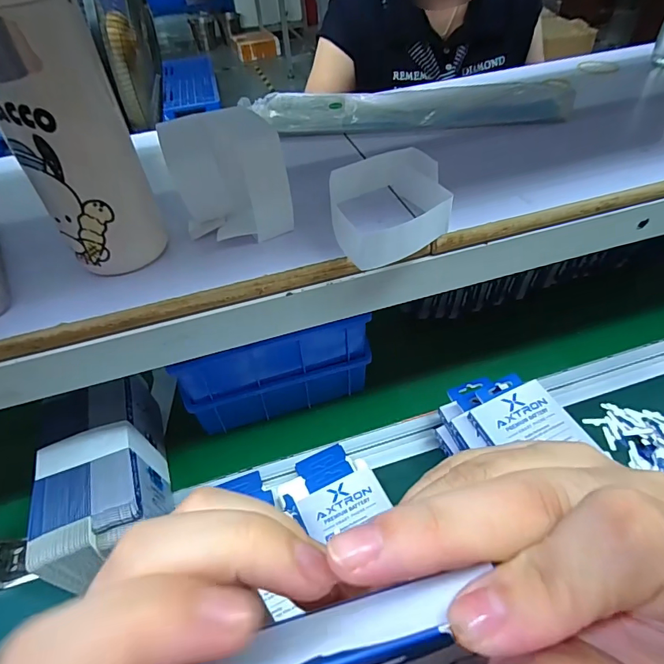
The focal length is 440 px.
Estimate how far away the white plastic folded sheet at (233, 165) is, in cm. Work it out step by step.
Edges: (227, 108), (260, 242)
True span ~ 9.4 cm
Apparent span = sqrt((260 - 227)**2 + (242 - 108)**2) = 138 px
Distance from the camera = focal length * true span / apparent span = 440 * 9.4 / 138 = 30.0 cm
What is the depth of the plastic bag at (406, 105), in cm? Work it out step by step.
Edges: (239, 105), (574, 90)
True span ~ 35.5 cm
Apparent span = sqrt((574 - 239)**2 + (105 - 90)**2) = 335 px
Distance from the camera = focal length * true span / apparent span = 440 * 35.5 / 335 = 46.6 cm
